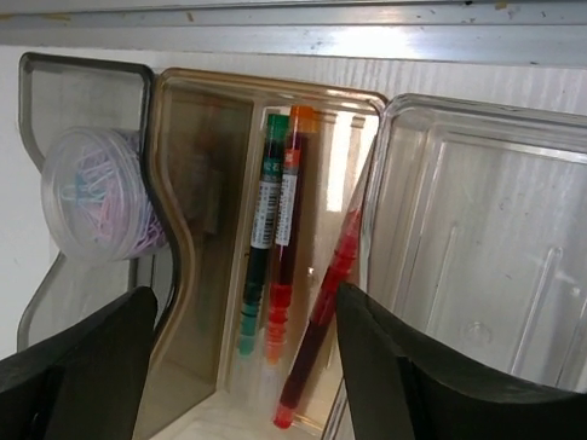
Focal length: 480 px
Straight-line distance, the green pen at (263, 230) to the grey box at (78, 97), in millimeters? A rough figure will do. Just the number.
102

Is the grey box at (78, 97) nearer than 100 millimetres to the camera or not?
no

I want to know how far the disc at (96, 192) is from the camera. Use millimeters. A rough figure will do. Just the number.
199

Where along the depth axis is the green pen at (263, 230), counting from the camera, in millimeters? A rough figure will do. Just the number.
209

depth check: point (205, 33) beyond point (531, 370)?
yes

Compare the depth of the amber box at (189, 181) and point (582, 235); which is closer to the camera?
point (582, 235)

How far away from the viewer does point (239, 281) sit, in millimeters? A rough figure will do. Just the number.
228

How far does the camera sit from point (177, 238), in millimeters? A rough figure will do. Just the number.
183

